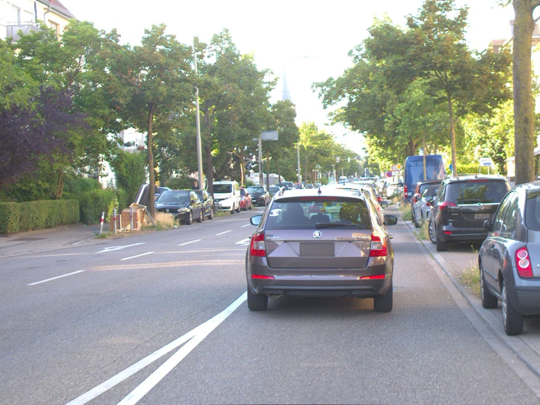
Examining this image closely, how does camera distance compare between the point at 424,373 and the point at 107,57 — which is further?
the point at 107,57

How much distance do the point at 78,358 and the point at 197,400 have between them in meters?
2.19

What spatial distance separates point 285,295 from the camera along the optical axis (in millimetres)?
12634

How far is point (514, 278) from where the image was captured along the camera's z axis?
11150 millimetres

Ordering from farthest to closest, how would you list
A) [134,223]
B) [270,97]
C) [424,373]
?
[270,97], [134,223], [424,373]

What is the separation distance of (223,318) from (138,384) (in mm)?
4310

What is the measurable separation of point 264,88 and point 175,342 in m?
54.7

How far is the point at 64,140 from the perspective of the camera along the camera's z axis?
127ft

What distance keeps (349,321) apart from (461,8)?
2060 centimetres

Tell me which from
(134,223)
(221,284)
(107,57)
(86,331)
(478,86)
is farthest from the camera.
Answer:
(107,57)

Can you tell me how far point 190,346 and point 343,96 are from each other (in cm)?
5271

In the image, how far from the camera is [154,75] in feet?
145

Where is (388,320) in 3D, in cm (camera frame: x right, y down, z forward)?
(135, 133, 1308)

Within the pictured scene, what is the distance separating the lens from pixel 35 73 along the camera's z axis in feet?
133

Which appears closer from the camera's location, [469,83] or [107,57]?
[469,83]

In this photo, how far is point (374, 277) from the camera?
41.0ft

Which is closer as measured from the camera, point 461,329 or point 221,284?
point 461,329

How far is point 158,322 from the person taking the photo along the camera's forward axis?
12.7 metres

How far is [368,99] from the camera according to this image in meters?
67.5

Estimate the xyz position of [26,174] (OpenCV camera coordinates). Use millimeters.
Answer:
(-8123, -919, 38701)

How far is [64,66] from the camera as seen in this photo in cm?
4424

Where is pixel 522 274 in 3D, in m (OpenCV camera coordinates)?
(2.42, 0.69, 11.07)

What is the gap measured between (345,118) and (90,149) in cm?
3429
